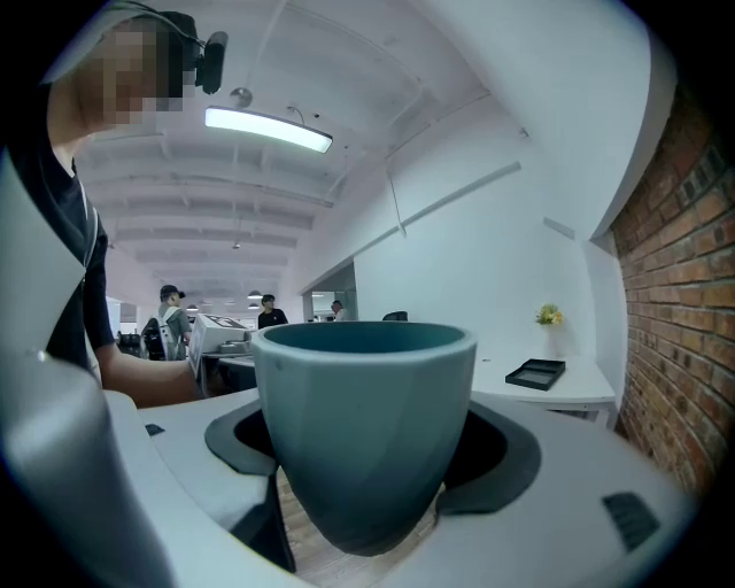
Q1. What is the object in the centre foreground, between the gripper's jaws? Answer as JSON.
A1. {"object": "cup"}

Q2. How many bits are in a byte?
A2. Eight bits

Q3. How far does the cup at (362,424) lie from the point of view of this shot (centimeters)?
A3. 5

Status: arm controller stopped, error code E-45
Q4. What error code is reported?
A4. E-45

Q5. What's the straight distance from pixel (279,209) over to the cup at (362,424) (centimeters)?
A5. 415

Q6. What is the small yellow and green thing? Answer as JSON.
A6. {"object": "flowers"}

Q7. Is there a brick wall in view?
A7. Yes, there is a brick wall on the right.

